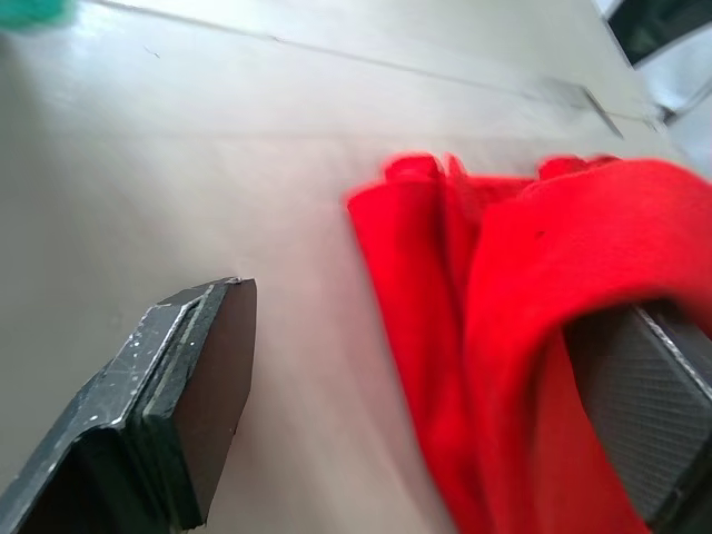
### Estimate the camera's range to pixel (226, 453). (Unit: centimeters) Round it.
7 centimeters.

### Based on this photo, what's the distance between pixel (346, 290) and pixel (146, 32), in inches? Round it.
4 inches.

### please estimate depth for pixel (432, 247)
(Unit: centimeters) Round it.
12 centimeters.

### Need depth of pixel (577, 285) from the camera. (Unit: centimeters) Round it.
8 centimeters.

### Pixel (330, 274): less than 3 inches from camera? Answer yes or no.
No.

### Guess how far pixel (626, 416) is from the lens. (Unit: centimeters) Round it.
7 centimeters.

